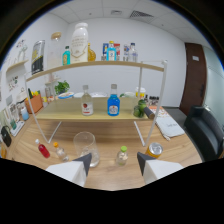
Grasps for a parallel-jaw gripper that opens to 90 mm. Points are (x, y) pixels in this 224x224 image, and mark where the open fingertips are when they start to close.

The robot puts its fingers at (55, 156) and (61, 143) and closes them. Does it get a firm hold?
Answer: Yes

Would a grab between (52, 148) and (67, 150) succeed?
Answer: Yes

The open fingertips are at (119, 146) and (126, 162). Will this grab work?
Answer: Yes

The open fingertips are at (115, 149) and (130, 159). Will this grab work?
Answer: Yes

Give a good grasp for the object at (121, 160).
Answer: [[113, 149], [131, 159]]

